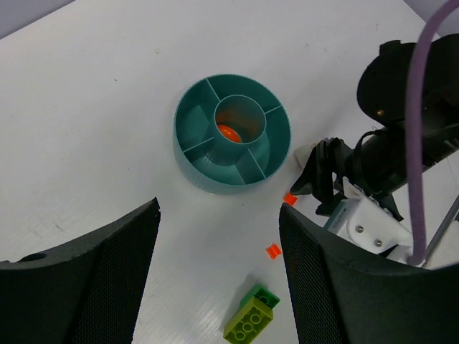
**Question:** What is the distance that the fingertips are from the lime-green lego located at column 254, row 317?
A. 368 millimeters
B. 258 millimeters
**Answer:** B.

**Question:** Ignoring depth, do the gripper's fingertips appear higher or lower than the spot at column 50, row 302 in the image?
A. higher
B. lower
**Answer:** A.

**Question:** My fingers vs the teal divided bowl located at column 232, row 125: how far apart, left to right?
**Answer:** 8 millimeters to the right

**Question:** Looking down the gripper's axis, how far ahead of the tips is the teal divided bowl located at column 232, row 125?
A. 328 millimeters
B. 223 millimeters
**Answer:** B.

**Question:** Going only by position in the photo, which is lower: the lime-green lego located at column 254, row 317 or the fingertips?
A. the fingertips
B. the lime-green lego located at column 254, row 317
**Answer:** B.

